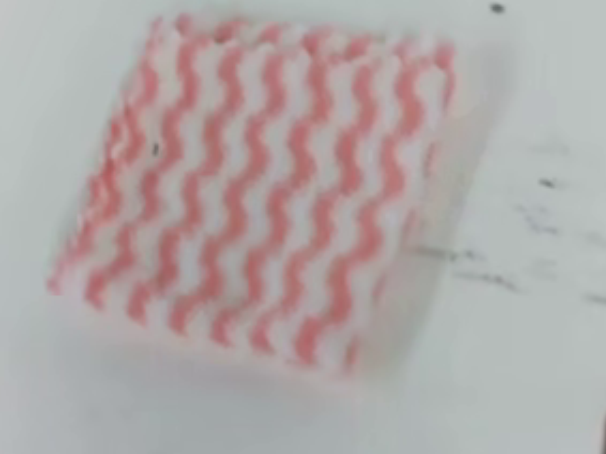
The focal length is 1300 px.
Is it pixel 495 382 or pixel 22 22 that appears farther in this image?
pixel 22 22

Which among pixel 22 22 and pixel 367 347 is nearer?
pixel 367 347

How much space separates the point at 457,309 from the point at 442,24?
0.094 m

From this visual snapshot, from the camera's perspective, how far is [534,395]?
0.354m

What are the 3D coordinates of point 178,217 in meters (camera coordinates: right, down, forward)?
(-0.038, -0.003, 0.397)

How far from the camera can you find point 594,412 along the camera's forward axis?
0.349 m

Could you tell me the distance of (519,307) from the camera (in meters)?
0.365

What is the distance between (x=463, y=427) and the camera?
1.163 feet

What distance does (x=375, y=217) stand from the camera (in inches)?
15.09

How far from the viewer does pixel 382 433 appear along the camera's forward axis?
35.8 cm

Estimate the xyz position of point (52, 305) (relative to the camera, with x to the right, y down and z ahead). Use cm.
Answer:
(-7.7, 2.4, 39.6)

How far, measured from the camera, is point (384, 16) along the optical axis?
414 millimetres

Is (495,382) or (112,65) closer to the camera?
(495,382)

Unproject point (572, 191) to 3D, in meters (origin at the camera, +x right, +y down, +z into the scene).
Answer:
(0.075, -0.010, 0.375)

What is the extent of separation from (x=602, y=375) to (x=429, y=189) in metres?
0.073

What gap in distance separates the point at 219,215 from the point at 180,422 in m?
0.065

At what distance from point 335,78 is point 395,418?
109mm

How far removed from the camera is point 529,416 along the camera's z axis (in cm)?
35.2

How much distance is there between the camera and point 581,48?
0.394 metres

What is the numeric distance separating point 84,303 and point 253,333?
0.055 metres

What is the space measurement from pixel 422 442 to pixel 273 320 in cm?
5.6
